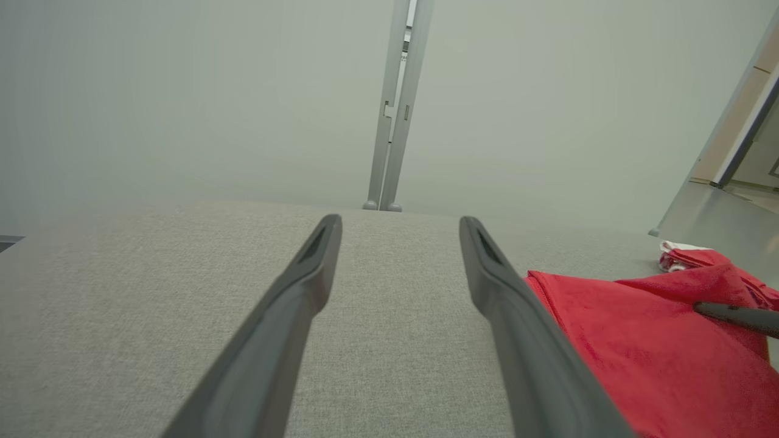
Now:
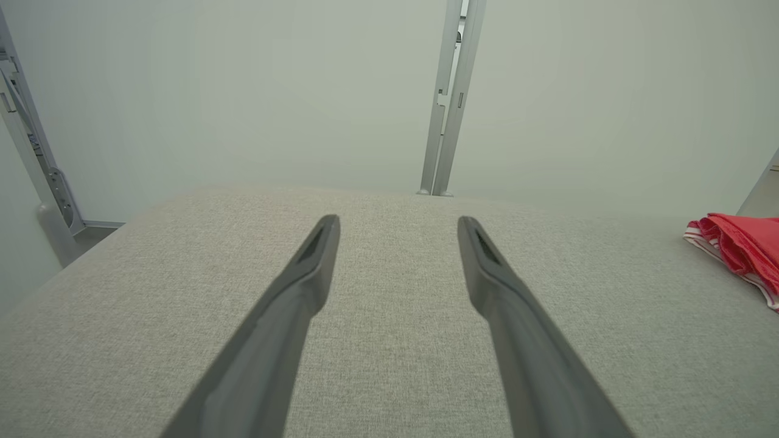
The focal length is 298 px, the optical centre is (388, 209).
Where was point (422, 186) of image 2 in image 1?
[370, 198]
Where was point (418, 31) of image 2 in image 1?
[363, 40]
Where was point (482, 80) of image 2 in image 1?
[427, 93]
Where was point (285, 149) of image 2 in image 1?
[221, 157]
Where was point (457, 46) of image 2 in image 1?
[404, 57]
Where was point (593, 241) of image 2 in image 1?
[527, 258]
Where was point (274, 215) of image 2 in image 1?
[189, 235]
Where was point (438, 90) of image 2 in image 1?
[384, 101]
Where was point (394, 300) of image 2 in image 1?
[313, 335]
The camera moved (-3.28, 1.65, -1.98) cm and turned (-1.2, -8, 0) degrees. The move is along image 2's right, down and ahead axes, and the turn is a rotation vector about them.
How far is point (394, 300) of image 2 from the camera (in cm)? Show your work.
In image 1: (313, 335)
Lens distortion: small
Without the rotation = (313, 335) rotated by (1.2, 8, 0) degrees = (356, 325)
Shift in x = 356 - 394 = -38 px
Pixels from centre = 356 - 388 = -32 px
Depth = (focal length · move right - pixels from centre · move ahead) / shift = (298 · (-3.28) - (-32) · (-1.98)) / (-38) = (-977.44 - 63.36) / (-38) = -1040.8 / (-38) = 27.4 cm
